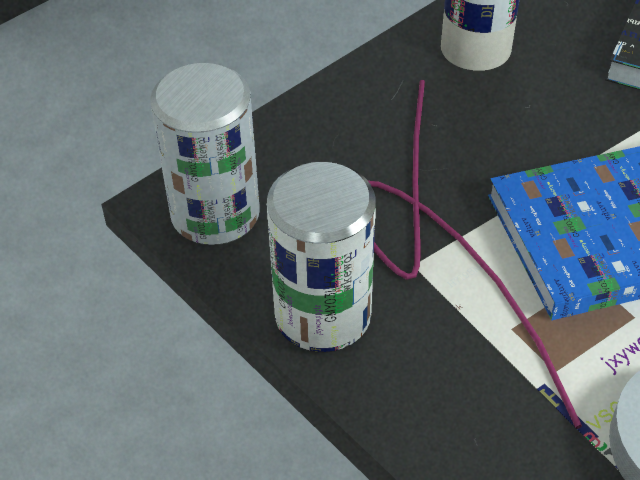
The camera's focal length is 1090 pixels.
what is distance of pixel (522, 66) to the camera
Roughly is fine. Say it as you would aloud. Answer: ninety-two centimetres
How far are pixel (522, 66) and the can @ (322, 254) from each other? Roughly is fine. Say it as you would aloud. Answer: thirty-five centimetres
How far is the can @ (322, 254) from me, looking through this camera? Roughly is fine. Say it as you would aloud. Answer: sixty-five centimetres
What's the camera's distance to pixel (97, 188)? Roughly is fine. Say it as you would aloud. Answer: two hundred two centimetres
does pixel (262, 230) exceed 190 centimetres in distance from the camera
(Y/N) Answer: N
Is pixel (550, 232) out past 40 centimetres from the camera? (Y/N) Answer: Y
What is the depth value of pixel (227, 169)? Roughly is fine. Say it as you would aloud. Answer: seventy-four centimetres
